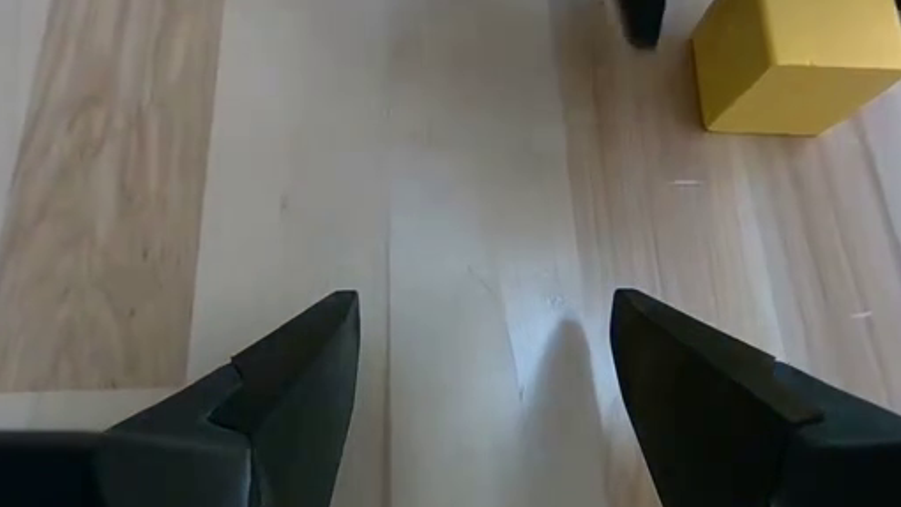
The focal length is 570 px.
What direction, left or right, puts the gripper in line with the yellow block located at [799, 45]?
Right, that's it.
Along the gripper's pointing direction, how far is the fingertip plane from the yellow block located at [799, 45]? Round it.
3 cm or so.
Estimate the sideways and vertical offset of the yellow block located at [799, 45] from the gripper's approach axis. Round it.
Go 7 cm to the right and 5 cm up.
